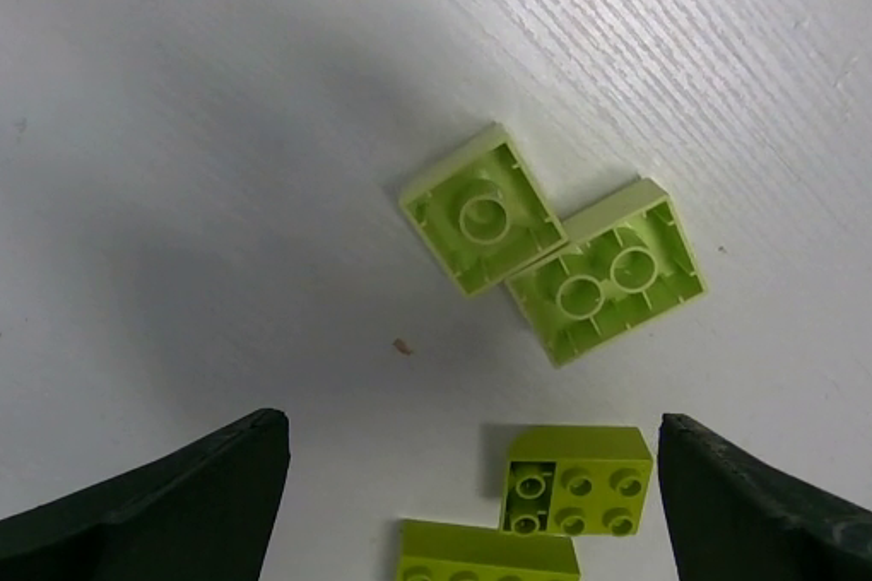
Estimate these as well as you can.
Which direction, left or right in the image, do you nudge the lime green lego at 465,576 to move it nearer the green brick at 626,269? right
Starting your eye at the lime green lego at 465,576 in the image and moving it to the green brick at 626,269, does your gaze move right or left? right
If you crop this photo from the bottom edge upward, is the lime green lego at 465,576 the last of the two to be cut away, compared with the green brick at 626,269? no
